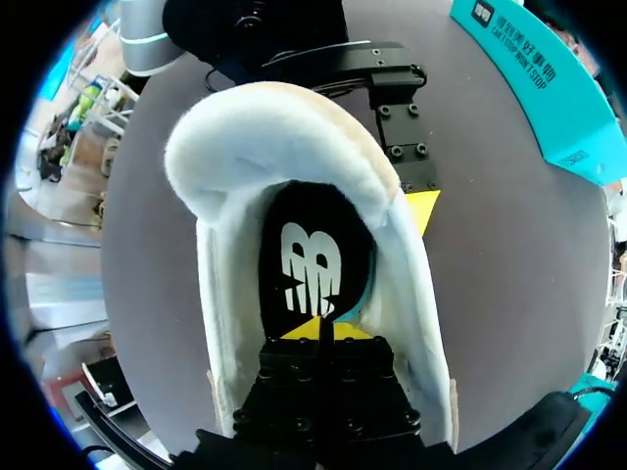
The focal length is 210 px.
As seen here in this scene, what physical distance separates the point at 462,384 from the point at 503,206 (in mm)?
166

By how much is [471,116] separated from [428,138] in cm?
7.1

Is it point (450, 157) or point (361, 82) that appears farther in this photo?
point (450, 157)

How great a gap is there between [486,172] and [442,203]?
0.204 ft

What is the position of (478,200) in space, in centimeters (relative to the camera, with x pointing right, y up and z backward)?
(12.5, 3.4, -13.5)

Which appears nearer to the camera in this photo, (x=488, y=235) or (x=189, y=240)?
(x=488, y=235)

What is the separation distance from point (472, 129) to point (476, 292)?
149 millimetres

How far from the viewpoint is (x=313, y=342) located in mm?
76

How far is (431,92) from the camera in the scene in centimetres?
14.5

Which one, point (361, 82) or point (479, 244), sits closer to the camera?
point (361, 82)

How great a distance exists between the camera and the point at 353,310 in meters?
0.099

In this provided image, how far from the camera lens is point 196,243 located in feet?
0.511

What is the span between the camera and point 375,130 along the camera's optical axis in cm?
14.7

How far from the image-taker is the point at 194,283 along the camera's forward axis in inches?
6.04

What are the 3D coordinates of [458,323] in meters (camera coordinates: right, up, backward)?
(0.105, -0.066, -0.130)

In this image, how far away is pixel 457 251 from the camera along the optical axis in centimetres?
13.5

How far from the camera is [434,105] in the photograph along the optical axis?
14.4cm

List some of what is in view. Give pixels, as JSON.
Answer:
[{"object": "black insole", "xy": [308, 255]}]
